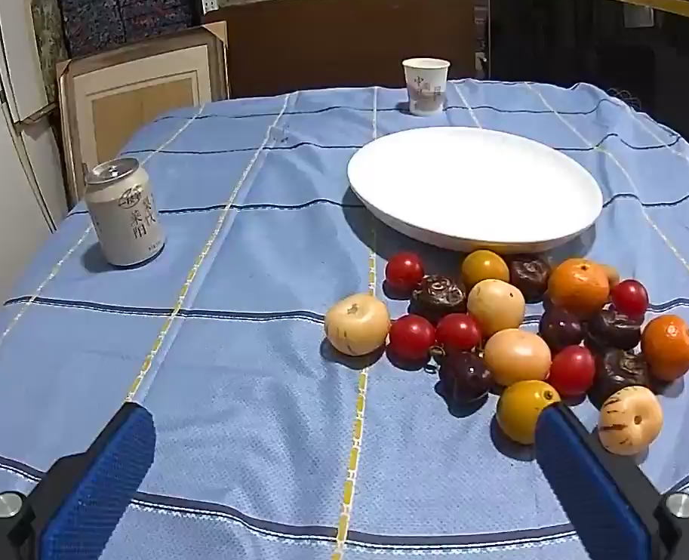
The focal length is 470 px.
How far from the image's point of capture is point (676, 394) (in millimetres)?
251

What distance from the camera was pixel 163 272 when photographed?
400 millimetres

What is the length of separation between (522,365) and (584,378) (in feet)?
0.137

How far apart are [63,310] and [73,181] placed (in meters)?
1.425

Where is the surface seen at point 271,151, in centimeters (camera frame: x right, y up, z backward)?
(-9.8, 17.2, -59.9)

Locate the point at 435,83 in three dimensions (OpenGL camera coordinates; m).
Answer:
(0.138, 0.299, -0.653)

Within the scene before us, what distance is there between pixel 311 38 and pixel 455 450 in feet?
4.710

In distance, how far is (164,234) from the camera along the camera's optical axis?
433mm

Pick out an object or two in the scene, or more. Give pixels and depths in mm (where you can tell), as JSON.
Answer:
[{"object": "fruits", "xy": [509, 340], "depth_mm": 273}, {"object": "woven blue cloth", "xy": [230, 461], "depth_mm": 245}, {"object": "plate", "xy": [577, 220]}, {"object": "paper cup", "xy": [426, 86], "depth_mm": 655}, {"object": "can", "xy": [124, 212], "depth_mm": 377}]

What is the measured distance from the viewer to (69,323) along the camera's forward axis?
0.347 m

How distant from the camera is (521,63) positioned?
132.5cm

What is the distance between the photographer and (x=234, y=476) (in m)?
0.236

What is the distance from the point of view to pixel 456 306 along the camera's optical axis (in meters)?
0.317

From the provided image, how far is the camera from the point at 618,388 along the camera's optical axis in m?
0.247

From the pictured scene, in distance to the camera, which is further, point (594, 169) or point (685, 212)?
point (594, 169)

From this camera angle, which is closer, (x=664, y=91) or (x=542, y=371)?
(x=542, y=371)

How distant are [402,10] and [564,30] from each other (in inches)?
21.34
